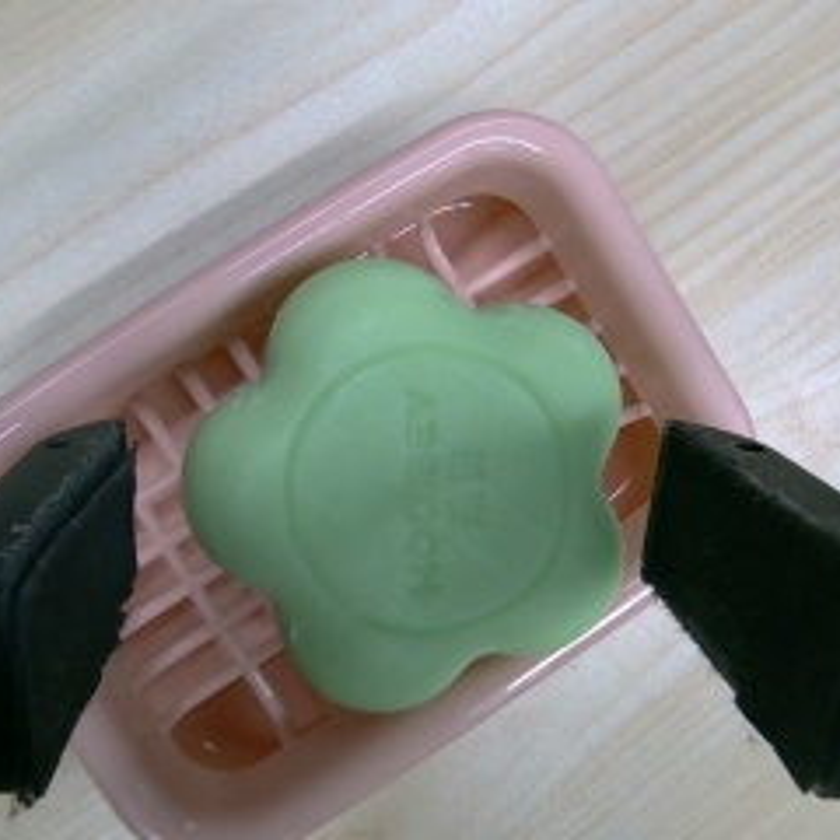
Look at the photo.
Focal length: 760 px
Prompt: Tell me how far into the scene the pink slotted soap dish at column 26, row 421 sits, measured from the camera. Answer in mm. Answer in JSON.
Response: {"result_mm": 121}

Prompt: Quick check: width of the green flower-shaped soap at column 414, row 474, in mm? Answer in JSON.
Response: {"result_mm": 59}

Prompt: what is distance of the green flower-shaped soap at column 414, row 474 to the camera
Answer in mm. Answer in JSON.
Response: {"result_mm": 102}

